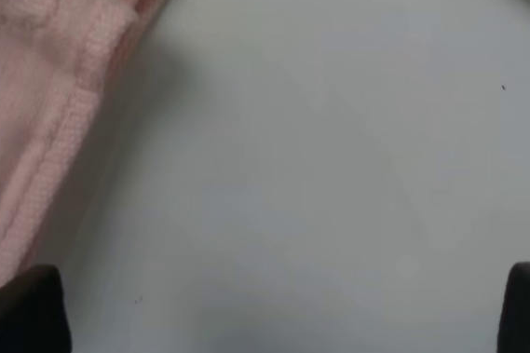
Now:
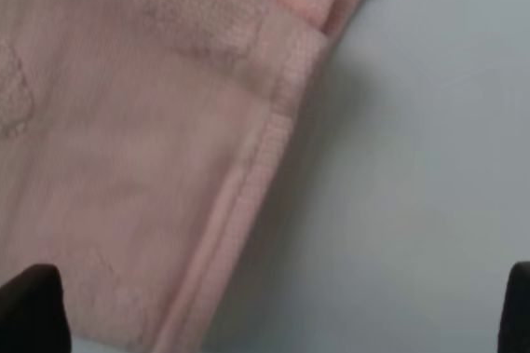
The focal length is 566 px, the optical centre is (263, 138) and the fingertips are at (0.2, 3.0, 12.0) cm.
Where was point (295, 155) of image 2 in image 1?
[109, 139]
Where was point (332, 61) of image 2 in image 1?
[148, 40]
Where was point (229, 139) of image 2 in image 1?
[27, 112]
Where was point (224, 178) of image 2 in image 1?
[21, 154]
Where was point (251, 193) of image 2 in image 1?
[51, 170]
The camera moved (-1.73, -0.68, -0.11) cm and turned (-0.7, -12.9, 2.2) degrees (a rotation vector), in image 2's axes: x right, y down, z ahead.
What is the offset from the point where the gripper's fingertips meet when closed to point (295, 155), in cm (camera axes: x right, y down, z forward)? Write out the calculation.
Same point in image 1: (109, 139)
Lens distortion: small
Corrected for the turn = (109, 139) rotated by (0.7, 12.9, -2.2) degrees = (240, 135)
Parallax in x = 240 - 295 = -55 px
Pixels from centre = 240 - 263 = -23 px
Depth = (focal length * move right - pixels from centre * move ahead) / parallax = (566 * (-1.73) - (-23) * (-0.11)) / (-55) = (-979.18 - 2.53) / (-55) = -981.71 / (-55) = 17.8 cm
Right of the camera = (x - centre x) * depth / focal length = (295 - 263) * 17.8 / 566 = 1.0 cm
Down from the camera = (y - centre y) * depth / focal length = (155 - 138) * 17.8 / 566 = 0.5 cm
From the fingertips = (right, down, depth) - fingertips = (1.0, 0.5, 17.8) - (0.2, 3.0, 12.0) = (0.8, -2.5, 5.8) cm
Would closing now pinch that exact spot? no
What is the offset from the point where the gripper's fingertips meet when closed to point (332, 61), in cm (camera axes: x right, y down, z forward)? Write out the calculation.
Same point in image 1: (148, 40)
Lens distortion: small
Corrected for the turn = (148, 40) rotated by (0.7, 12.9, -2.2) degrees = (273, 37)
Parallax in x = 273 - 332 = -59 px
Pixels from centre = 273 - 263 = 10 px
Depth = (focal length * move right - pixels from centre * move ahead) / parallax = (566 * (-1.73) - 10 * (-0.11)) / (-59) = (-979.18 - (-1.1)) / (-59) = -978.08 / (-59) = 16.6 cm
Right of the camera = (x - centre x) * depth / focal length = (332 - 263) * 16.6 / 566 = 2.0 cm
Down from the camera = (y - centre y) * depth / focal length = (61 - 138) * 16.6 / 566 = -2.3 cm
From the fingertips = (right, down, depth) - fingertips = (2.0, -2.3, 16.6) - (0.2, 3.0, 12.0) = (1.8, -5.3, 4.6) cm
Would closing now pinch that exact spot? no
